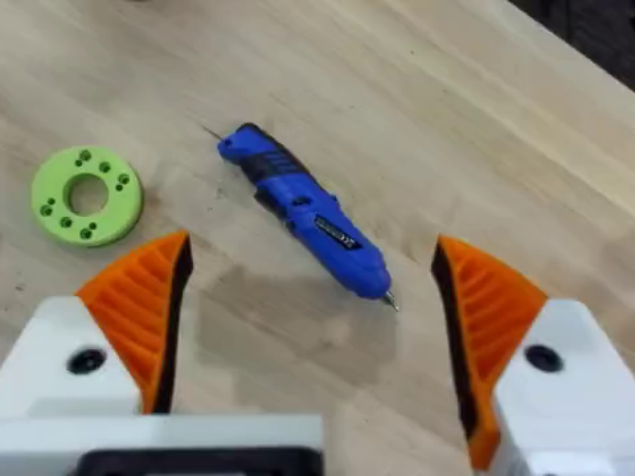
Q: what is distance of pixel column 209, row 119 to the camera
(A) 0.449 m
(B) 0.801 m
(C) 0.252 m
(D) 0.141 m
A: A
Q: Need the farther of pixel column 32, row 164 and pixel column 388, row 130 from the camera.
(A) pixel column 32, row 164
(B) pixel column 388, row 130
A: B
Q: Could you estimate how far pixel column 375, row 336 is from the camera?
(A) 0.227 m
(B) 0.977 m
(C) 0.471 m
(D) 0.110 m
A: C
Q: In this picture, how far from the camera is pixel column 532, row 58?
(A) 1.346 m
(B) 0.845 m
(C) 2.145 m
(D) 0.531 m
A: D
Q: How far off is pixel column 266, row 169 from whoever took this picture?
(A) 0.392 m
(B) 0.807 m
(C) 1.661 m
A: A
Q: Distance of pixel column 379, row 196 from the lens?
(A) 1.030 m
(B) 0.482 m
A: B
